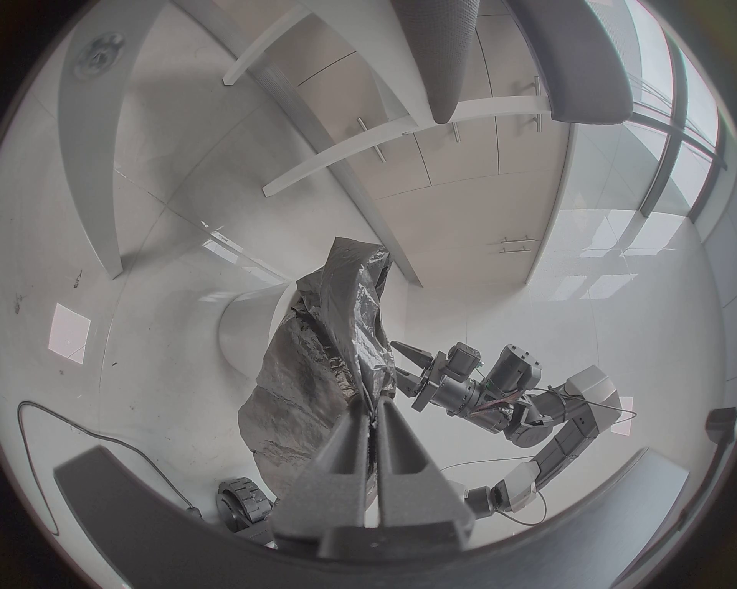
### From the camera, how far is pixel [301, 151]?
around 20.7 inches

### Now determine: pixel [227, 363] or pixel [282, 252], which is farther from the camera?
pixel [282, 252]

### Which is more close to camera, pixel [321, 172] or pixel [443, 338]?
pixel [321, 172]

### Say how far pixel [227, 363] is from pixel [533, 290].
around 56.4 inches

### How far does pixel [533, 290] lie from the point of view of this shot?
around 38.7 inches

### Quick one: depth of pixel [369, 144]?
around 11.4 inches

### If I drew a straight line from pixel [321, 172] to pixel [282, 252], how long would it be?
around 13.7 inches

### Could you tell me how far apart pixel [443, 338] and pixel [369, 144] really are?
around 43.3 inches

